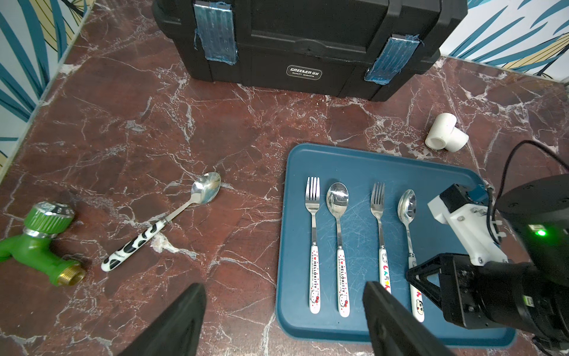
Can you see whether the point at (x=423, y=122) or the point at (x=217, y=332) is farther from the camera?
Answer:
point at (x=423, y=122)
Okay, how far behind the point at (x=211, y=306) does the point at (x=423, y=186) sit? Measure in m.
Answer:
0.095
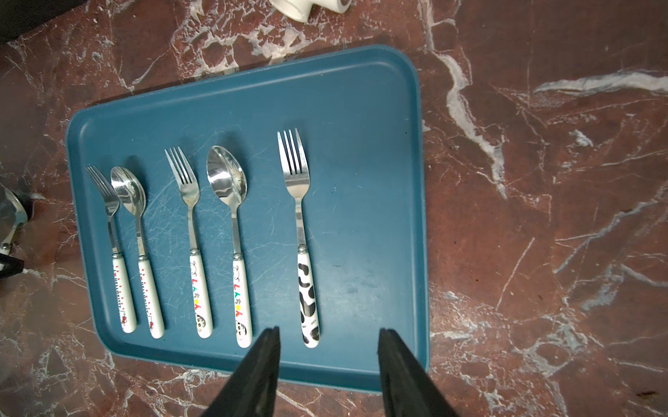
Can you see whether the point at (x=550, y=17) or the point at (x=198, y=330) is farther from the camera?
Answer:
point at (x=198, y=330)
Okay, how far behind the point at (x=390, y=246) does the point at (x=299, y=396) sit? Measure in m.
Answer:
0.044
